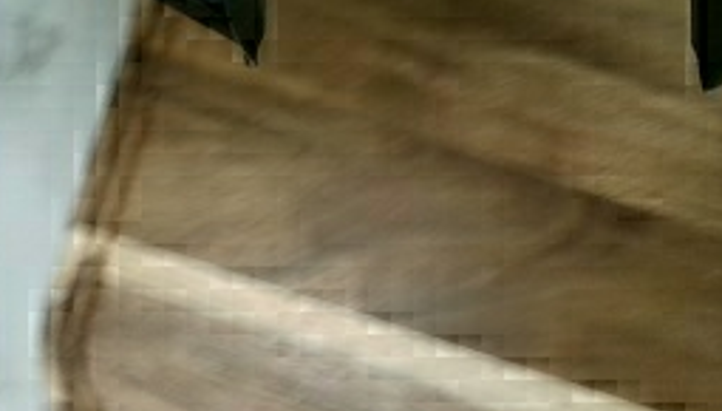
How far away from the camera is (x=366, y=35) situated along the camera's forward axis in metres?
0.329

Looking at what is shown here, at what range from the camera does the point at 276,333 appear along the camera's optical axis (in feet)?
1.036

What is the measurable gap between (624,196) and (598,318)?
47mm

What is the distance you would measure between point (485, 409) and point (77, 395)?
14.9cm

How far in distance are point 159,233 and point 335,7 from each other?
10.6cm

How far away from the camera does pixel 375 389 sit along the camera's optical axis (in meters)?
0.319

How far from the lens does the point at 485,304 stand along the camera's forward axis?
0.325 meters

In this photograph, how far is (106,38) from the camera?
1.083 feet

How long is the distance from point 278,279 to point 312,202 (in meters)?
0.031

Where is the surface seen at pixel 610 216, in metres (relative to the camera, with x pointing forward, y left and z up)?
(0.334, -0.093, -0.004)

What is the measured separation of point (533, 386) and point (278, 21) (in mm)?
165

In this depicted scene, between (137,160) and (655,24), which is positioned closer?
(137,160)

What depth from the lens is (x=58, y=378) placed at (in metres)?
0.306

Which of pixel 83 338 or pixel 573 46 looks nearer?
pixel 83 338

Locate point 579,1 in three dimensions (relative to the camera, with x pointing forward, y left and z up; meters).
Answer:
(0.340, -0.082, 0.077)

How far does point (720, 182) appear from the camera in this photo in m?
0.340

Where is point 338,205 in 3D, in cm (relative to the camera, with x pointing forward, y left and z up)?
(32.2, 0.8, 0.0)

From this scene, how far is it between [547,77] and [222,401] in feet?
0.559

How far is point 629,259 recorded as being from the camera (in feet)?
1.092

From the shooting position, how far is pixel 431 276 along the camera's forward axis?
324mm
